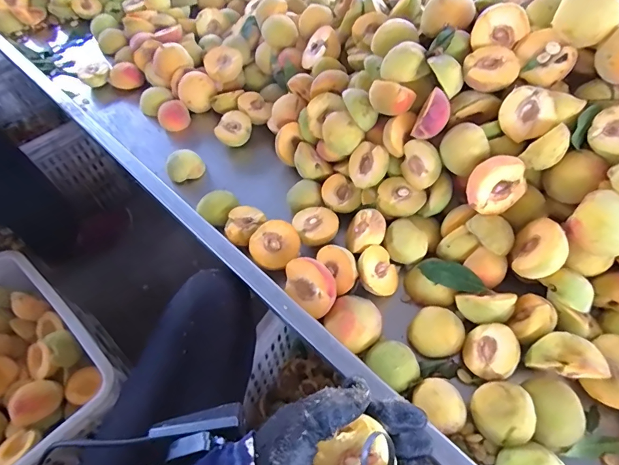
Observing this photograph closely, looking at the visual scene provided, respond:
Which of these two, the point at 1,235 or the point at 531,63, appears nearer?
the point at 531,63

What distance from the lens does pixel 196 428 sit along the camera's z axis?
0.305 metres

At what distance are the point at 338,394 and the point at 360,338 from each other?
14.9 cm

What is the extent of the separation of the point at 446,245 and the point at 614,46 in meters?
0.264

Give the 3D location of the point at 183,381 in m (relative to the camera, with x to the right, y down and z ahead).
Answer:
(-0.131, 0.155, 0.419)

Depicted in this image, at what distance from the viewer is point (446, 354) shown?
0.430m

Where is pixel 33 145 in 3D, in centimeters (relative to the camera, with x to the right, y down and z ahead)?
(-56.2, -17.6, 82.0)

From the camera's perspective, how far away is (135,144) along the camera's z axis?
0.658m

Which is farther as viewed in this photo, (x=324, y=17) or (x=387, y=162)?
(x=324, y=17)

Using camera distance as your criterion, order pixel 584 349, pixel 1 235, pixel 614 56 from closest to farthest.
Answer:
pixel 584 349, pixel 614 56, pixel 1 235

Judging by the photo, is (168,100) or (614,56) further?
(168,100)

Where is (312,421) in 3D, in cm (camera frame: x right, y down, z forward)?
(0.2, 12.9, 27.5)

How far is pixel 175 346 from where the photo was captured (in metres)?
0.414

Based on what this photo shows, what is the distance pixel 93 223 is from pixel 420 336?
840mm

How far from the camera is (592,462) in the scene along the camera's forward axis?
377mm

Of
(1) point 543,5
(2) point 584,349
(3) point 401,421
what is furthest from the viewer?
(1) point 543,5

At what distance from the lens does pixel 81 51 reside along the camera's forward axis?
79.1 centimetres

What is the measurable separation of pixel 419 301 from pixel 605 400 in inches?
7.68

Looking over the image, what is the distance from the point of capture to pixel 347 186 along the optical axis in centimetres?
55.4

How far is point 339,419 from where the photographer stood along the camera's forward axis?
278 mm

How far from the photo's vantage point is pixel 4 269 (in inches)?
26.02

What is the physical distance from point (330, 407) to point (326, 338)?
13.2 centimetres

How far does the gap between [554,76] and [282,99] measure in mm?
358
